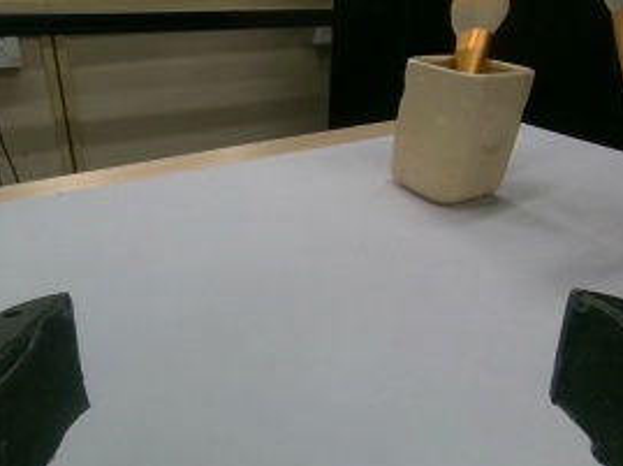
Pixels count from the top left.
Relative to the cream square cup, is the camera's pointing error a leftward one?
Yes
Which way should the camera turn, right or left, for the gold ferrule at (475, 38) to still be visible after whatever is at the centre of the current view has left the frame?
Right
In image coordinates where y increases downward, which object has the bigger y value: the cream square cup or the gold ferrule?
The cream square cup
